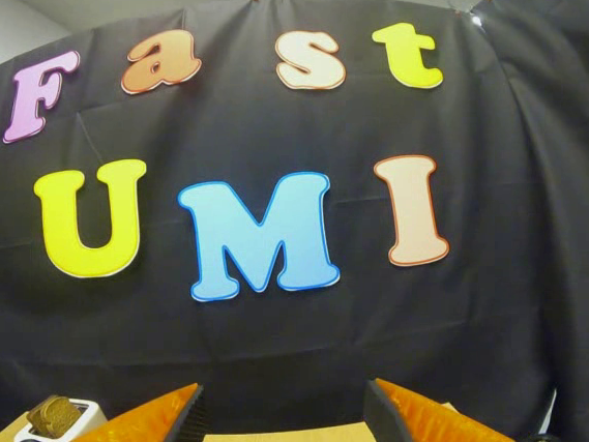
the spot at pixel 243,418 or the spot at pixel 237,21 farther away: spot at pixel 237,21
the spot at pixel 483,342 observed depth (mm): 693
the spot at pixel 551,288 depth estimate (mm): 618
